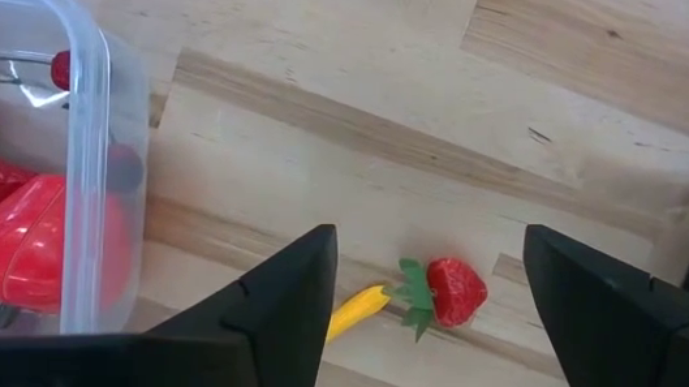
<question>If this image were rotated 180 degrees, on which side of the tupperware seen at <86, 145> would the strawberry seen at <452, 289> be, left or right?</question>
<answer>left</answer>
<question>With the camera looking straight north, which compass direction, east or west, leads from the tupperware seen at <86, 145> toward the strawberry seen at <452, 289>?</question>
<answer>east</answer>
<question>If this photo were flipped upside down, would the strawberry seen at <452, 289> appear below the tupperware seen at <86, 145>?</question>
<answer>no</answer>
